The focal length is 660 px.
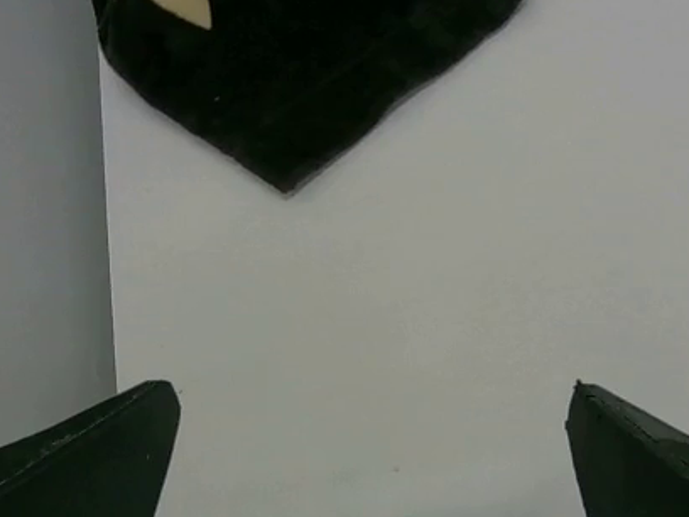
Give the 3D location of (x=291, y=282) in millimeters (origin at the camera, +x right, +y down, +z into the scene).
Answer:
(-27, 13, 350)

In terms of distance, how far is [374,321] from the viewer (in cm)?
31.8

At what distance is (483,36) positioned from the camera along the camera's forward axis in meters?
0.32

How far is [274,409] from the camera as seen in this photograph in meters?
0.34

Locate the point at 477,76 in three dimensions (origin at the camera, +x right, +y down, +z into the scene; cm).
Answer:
(6.3, -8.6, 31.8)

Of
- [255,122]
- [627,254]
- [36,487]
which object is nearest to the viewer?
[36,487]

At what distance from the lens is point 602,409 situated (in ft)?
0.40

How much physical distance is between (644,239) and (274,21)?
0.22 m

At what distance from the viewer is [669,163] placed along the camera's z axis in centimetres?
26.1

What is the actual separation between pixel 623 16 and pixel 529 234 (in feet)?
0.33

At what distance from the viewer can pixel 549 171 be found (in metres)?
0.29

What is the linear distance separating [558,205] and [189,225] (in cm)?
21.6

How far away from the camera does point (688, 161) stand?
0.843 ft

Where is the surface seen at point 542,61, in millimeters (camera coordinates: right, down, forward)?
(90, -89, 301)

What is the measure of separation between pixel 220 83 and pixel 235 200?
2.51 inches

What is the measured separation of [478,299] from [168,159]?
0.734 feet

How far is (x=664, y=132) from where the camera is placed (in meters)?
0.27

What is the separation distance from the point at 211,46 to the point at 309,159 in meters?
0.09

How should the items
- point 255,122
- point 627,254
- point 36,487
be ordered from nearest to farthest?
point 36,487 → point 627,254 → point 255,122

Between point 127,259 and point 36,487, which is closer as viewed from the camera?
point 36,487

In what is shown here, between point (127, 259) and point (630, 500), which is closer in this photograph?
point (630, 500)

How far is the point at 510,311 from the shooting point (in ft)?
0.93
